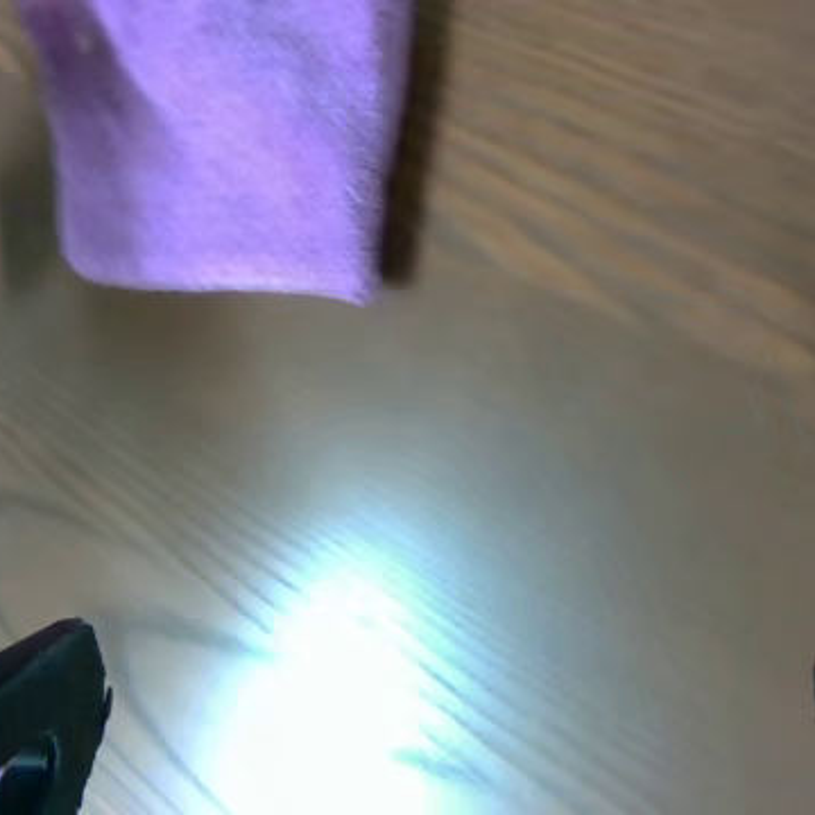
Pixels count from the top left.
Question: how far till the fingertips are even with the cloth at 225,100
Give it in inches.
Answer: Still 9.1 in.

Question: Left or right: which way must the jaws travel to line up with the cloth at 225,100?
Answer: It's left for the cloth at 225,100.

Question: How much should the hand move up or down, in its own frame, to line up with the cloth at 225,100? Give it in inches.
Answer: The gripper should go 2.4 in up.

